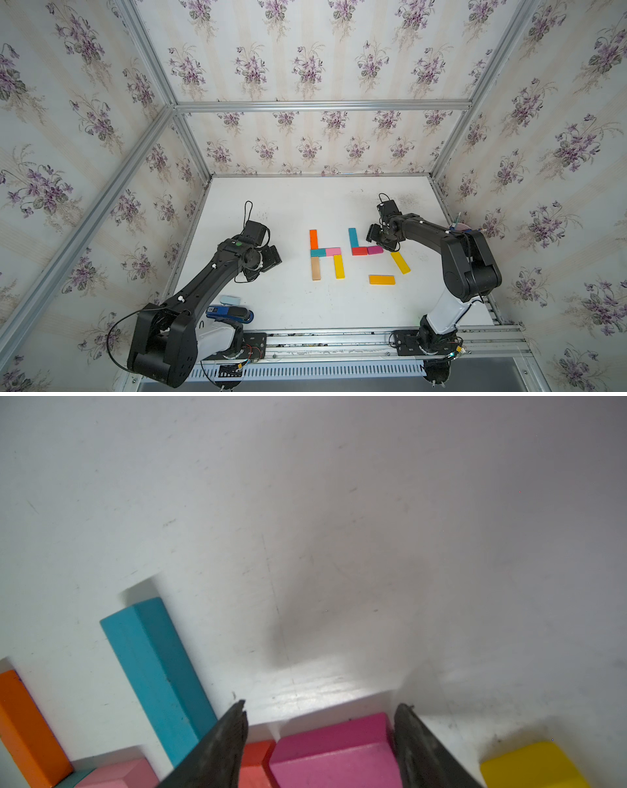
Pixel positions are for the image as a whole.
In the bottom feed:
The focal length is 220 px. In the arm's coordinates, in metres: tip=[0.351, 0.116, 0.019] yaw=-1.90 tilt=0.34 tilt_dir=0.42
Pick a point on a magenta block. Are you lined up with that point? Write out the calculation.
Magenta block: pixel (339, 755)
Where the gripper would land: (319, 697)
Offset right in the image ≈ 0.012 m
Offset up in the image ≈ -0.014 m
Image right, in the arm's axes = (cos(yaw), sin(yaw)) = (cos(-1.90), sin(-1.90)) = (-0.323, -0.946)
Image up, in the arm's axes = (-sin(yaw), cos(yaw)) = (0.946, -0.323)
Move = offset right × image right + offset up × image up = 0.012 × (-0.323, -0.946) + (-0.014) × (0.946, -0.323) = (-0.017, -0.007) m
Goal = tip + move = (0.351, 0.116) + (-0.017, -0.007) = (0.334, 0.109) m
Distance to move = √((-0.017)² + (-0.007)²) = 0.018 m
Lined up (within 0.02 m)? 0.018 < 0.02, so yes
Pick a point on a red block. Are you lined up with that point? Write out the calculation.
Red block: pixel (258, 763)
Where the gripper would land: (319, 697)
Offset right in the image ≈ -0.027 m
Offset up in the image ≈ -0.029 m
Image right, in the arm's axes = (cos(yaw), sin(yaw)) = (cos(-1.90), sin(-1.90)) = (-0.323, -0.946)
Image up, in the arm's axes = (-sin(yaw), cos(yaw)) = (0.946, -0.323)
Move = offset right × image right + offset up × image up = -0.027 × (-0.323, -0.946) + (-0.029) × (0.946, -0.323) = (-0.019, 0.035) m
Goal = tip + move = (0.351, 0.116) + (-0.019, 0.035) = (0.332, 0.151) m
Distance to move = √((-0.019)² + 0.035²) = 0.040 m
Lined up (within 0.02 m)? 0.040 ≥ 0.02, so no
